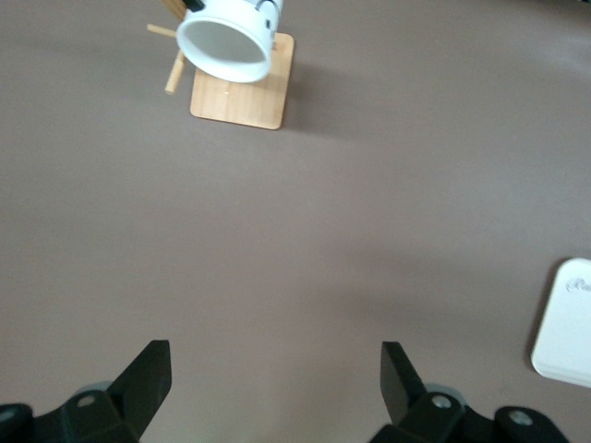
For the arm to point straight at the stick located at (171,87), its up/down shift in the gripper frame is 19.3 centimetres up.
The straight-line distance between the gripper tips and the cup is 32.8 centimetres.
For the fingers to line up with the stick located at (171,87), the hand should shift 12.9 centimetres to the left.
